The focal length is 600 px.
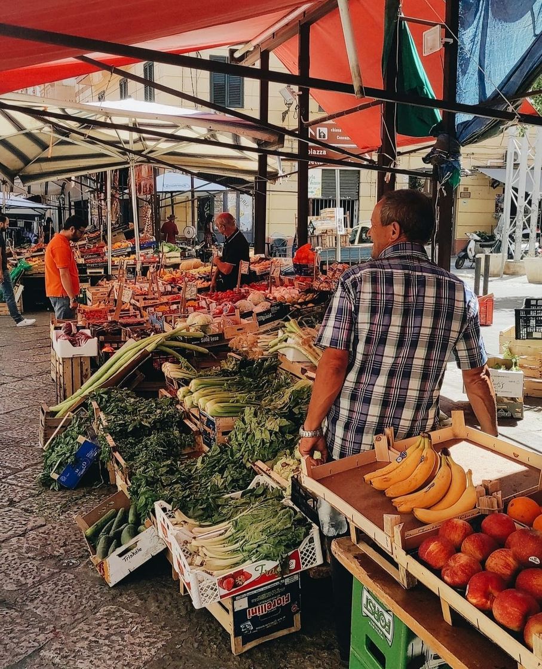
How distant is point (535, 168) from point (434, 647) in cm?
1659

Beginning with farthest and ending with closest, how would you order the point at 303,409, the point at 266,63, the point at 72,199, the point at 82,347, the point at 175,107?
1. the point at 72,199
2. the point at 266,63
3. the point at 175,107
4. the point at 82,347
5. the point at 303,409

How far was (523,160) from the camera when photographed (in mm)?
16234

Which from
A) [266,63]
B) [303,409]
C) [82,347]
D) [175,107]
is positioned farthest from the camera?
[266,63]

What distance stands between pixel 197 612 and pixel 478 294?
10.9m

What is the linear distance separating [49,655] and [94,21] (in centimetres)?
313

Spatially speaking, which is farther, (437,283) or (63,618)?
(63,618)

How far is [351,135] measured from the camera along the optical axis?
11.0 metres

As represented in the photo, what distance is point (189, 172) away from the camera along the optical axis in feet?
30.1

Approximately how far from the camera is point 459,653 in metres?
1.76

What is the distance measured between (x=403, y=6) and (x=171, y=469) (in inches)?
256

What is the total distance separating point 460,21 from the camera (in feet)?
20.7

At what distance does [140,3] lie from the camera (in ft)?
9.82

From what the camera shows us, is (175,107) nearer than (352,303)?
No

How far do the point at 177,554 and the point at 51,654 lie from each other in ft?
2.50

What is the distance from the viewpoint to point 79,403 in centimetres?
533

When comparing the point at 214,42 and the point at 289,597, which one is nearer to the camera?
the point at 289,597

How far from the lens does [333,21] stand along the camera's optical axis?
8555mm

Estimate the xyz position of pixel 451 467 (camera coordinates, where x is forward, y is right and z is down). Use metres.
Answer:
(2.26, 0.68, 0.50)

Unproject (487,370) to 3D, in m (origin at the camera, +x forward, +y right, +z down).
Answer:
(2.78, 1.00, 0.16)

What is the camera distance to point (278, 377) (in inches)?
189

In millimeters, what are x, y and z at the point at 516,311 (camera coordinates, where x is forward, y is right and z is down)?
(6133, 2502, -235)

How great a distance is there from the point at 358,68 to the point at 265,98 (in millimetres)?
7589
